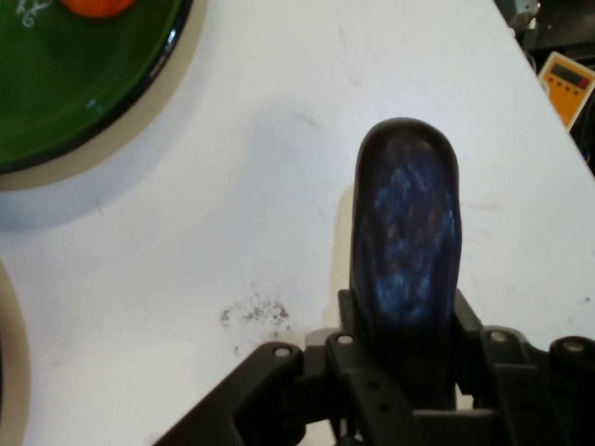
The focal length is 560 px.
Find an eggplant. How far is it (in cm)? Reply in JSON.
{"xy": [408, 223], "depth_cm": 16.3}
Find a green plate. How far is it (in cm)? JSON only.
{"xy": [56, 84], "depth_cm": 29.3}
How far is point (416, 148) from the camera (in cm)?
16.5
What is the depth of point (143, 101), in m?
0.296
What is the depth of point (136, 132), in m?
0.296
